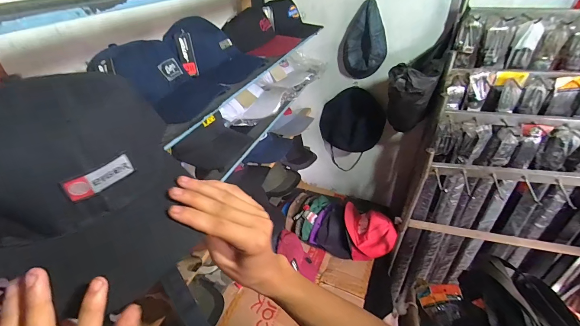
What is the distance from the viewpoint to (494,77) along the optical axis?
82.9 centimetres

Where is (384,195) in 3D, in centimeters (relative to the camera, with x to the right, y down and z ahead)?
(46.3, 16.0, 140.4)

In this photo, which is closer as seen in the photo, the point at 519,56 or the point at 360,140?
the point at 519,56

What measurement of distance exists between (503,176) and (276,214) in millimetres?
703

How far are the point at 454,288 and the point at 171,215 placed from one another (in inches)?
38.77

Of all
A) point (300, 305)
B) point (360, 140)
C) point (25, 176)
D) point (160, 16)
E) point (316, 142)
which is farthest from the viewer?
point (316, 142)

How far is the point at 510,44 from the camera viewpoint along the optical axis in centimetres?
85.1

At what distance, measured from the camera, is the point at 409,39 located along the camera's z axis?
1006 mm

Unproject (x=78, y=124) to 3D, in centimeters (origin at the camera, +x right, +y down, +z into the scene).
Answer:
(-16.5, -3.0, 22.3)

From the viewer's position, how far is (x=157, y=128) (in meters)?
0.34

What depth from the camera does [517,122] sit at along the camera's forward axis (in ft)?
2.57

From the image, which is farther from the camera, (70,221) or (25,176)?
(70,221)

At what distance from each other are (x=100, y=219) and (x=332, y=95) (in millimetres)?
1042

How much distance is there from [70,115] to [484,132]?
0.83 m

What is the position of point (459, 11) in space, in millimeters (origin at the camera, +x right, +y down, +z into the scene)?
(514, -462, 871)

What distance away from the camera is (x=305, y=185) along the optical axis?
1.51 m

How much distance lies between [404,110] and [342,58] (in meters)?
0.33

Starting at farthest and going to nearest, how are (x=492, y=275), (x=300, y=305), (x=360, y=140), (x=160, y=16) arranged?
1. (x=360, y=140)
2. (x=492, y=275)
3. (x=160, y=16)
4. (x=300, y=305)

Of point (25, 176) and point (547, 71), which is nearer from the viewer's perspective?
point (25, 176)

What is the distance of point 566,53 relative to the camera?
0.83 metres

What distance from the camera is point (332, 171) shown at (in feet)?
4.63

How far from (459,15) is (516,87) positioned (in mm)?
275

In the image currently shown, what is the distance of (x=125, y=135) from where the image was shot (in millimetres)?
263
